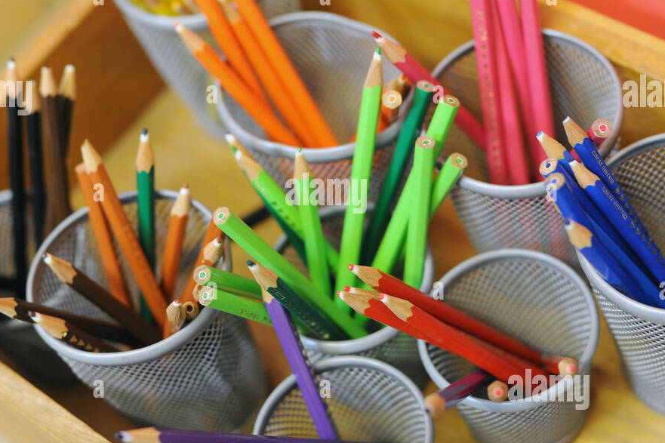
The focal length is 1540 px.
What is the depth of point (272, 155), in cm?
85.5
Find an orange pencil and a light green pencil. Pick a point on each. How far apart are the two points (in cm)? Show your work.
Orange pencil: at (126, 235), depth ≈ 82.9 cm
Light green pencil: at (361, 176), depth ≈ 80.2 cm
Difference in the image plane ≈ 13.0 cm
Depth difference = 82.9 - 80.2 = 2.7 cm
Total distance = √(difference in the image plane² + depth difference²) = √(13.0² + 2.7²) = 13.3 cm
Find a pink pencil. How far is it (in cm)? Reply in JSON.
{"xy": [486, 72], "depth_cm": 82.3}
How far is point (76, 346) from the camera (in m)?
0.804
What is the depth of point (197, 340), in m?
0.804
